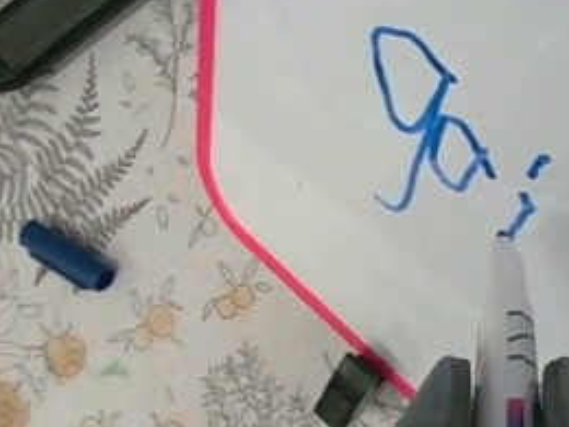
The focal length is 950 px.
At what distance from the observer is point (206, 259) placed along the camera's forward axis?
38.4 cm

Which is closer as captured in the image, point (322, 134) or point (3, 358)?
point (322, 134)

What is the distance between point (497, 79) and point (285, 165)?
0.105m

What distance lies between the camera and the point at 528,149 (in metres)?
0.208

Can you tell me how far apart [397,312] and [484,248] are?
0.058m

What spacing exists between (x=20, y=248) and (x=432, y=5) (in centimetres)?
26.2

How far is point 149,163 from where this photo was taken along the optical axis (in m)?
0.403

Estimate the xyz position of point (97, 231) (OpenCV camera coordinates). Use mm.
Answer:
(-72, 8, 409)

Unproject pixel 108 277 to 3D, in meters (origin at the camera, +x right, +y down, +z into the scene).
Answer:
(-0.066, 0.026, 0.400)

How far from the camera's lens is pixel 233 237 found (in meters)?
0.381

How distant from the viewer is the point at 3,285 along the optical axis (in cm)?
42.5

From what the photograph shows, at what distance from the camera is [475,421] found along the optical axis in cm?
12.5

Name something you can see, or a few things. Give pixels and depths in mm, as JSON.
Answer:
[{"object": "white marker", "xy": [504, 384], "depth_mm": 132}]

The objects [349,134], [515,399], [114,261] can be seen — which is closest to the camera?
[515,399]

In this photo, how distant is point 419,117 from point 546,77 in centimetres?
4.6

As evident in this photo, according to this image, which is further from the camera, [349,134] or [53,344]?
[53,344]

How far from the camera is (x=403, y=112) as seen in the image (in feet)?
0.780

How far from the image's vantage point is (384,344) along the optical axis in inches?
12.15
